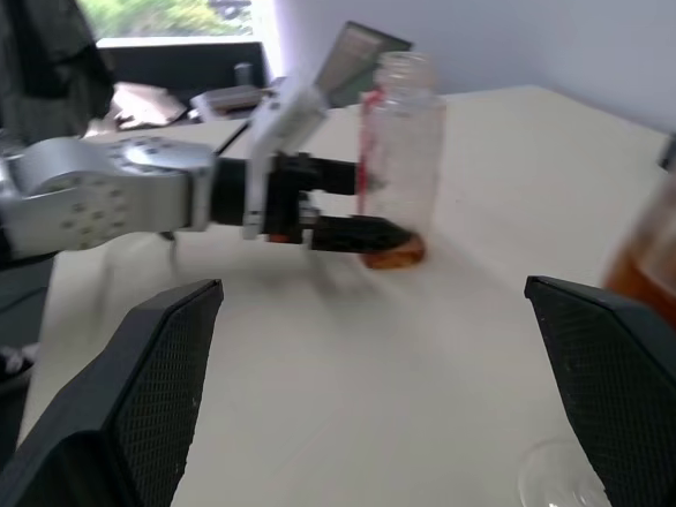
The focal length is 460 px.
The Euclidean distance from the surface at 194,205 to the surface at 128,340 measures 26 centimeters.
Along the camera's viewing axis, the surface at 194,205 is 31 centimeters out.
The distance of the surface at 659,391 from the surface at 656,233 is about 13 centimeters.
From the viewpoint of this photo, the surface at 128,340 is 7 centimeters away.
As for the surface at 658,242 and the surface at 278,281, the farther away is the surface at 278,281.
